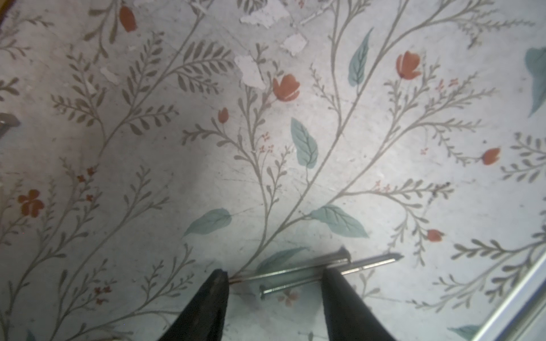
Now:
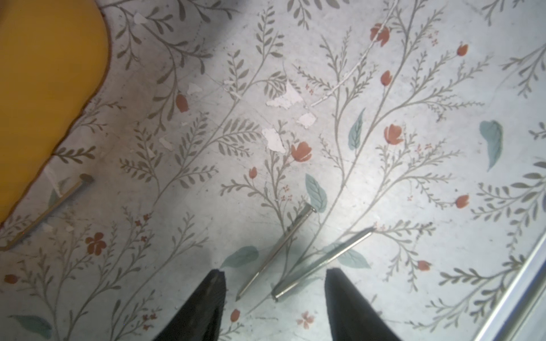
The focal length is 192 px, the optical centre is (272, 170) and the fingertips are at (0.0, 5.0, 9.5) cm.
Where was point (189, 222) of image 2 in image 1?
[145, 177]
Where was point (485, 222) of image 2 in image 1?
[517, 183]
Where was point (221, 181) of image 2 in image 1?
[182, 126]
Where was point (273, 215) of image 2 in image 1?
[249, 171]
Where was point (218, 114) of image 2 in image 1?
[177, 35]
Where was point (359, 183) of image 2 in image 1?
[360, 130]
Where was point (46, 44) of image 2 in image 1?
out of view
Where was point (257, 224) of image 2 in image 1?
[229, 182]
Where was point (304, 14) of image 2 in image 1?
out of view
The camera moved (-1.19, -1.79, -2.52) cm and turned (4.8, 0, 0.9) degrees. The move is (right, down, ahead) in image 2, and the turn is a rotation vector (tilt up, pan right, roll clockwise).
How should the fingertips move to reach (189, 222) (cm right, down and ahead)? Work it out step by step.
In image 1: (145, 177)
Lens distortion: small
Without the rotation = (145, 177) rotated by (-4.8, 0, -0.9) degrees = (144, 195)
Shift in x = 144 - 189 = -45 px
Pixels from centre = 144 - 272 = -128 px
Depth = (focal length × move right - pixels from centre × move ahead) / shift = (192 × (-1.19) - (-128) × (-2.52)) / (-45) = (-228.48 - 322.56) / (-45) = -551.04 / (-45) = 12.2 cm
Right of the camera ≈ -5.3 cm
Down from the camera ≈ 3.1 cm
Offset = (right, down, depth) - fingertips = (-5.3, 3.1, 12.2) - (0.0, 5.0, 9.5) = (-5.3, -1.9, 2.7) cm
Between the fingers? no
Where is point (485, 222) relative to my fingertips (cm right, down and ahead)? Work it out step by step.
In image 1: (517, 183)
Lens distortion: small
Without the rotation = (517, 183) rotated by (-4.8, 0, -0.9) degrees = (519, 195)
Shift in x = 519 - 485 = 34 px
Pixels from centre = 519 - 272 = 247 px
Depth = (focal length × move right - pixels from centre × move ahead) / shift = (192 × (-1.19) - 247 × (-2.52)) / 34 = (-228.48 - (-622.44)) / 34 = 393.96 / 34 = 11.6 cm
Right of the camera = (x - centre x) × depth / focal length = (485 - 272) × 11.6 / 192 = 12.9 cm
Down from the camera = (y - centre y) × depth / focal length = (222 - 170) × 11.6 / 192 = 3.1 cm
Offset = (right, down, depth) - fingertips = (12.9, 3.1, 11.6) - (0.0, 5.0, 9.5) = (12.9, -1.9, 2.1) cm
Between the fingers? no
